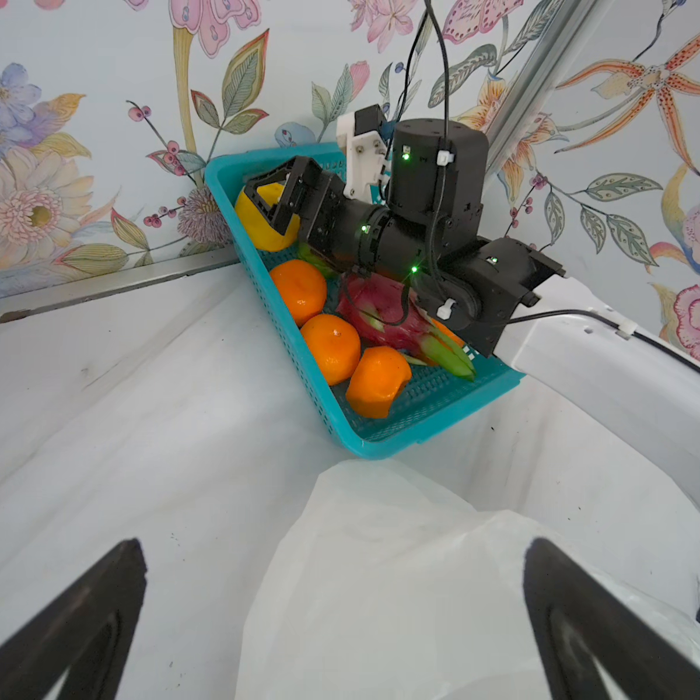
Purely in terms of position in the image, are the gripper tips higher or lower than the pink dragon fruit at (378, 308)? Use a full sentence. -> In the image, the gripper tips appear lower than the pink dragon fruit at (378, 308).
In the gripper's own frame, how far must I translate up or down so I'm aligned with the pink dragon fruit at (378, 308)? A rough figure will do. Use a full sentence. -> In the gripper's frame, the vertical correction needed to align with the pink dragon fruit at (378, 308) is 7 cm down.
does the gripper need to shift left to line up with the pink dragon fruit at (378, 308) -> No.
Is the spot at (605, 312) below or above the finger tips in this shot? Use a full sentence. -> In the shot, the spot at (605, 312) is above the finger tips.
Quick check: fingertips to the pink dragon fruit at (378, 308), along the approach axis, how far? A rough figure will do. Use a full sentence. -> The remaining forward travel before the fingers are even with the pink dragon fruit at (378, 308) is 33 cm.
